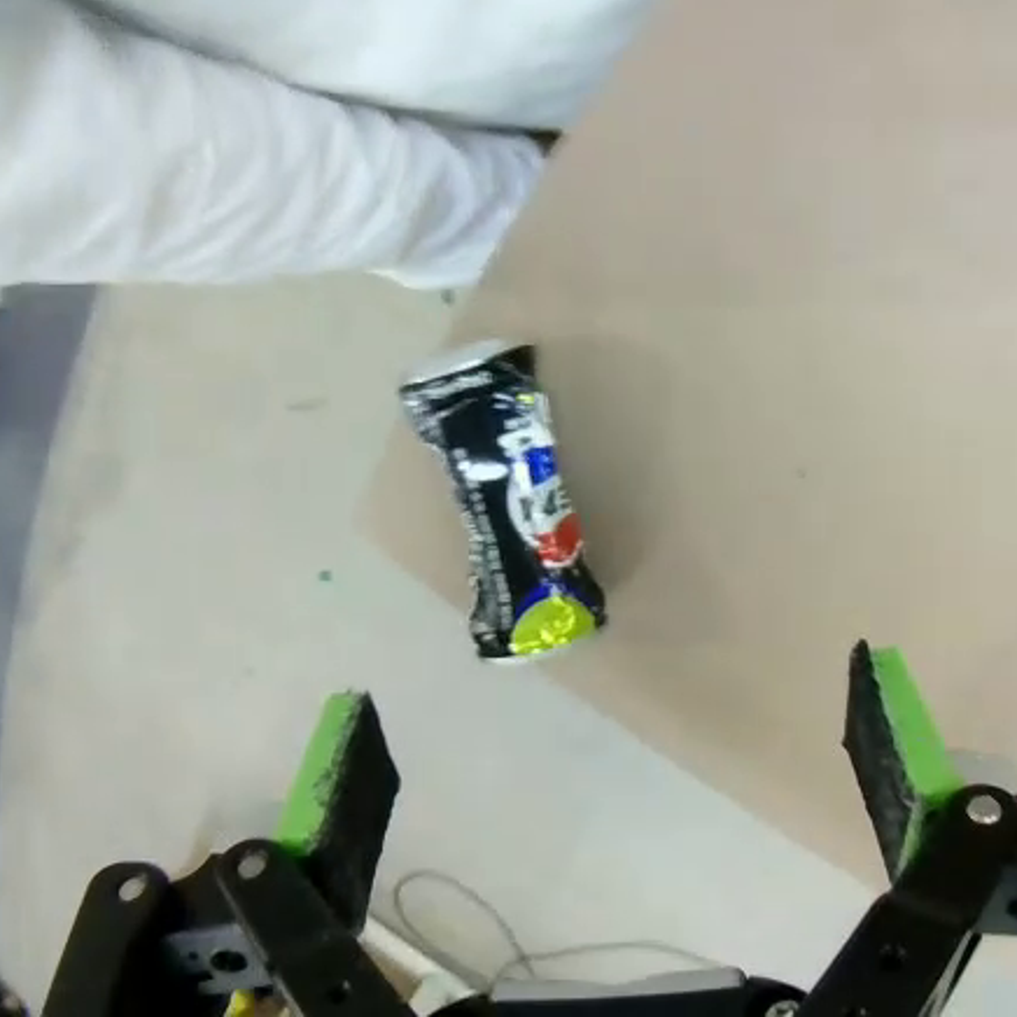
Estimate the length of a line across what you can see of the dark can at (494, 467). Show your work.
Actual span ≈ 10.8 cm
Endpoints: (460, 350), (550, 652)
Apparent span = √((550 − 460)² + (652 − 350)²) = 315 px
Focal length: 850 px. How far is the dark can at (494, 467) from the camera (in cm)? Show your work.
Depth = focal length × actual span ÷ apparent span = 850 × 10.8 ÷ 315 = 29.1 cm
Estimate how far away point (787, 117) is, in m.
0.281
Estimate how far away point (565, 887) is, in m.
1.445
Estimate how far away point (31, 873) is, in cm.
210.4
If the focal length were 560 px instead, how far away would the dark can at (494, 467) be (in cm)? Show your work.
Depth = focal length × actual span ÷ apparent span = 560 × 10.8 ÷ 315 = 19.2 cm
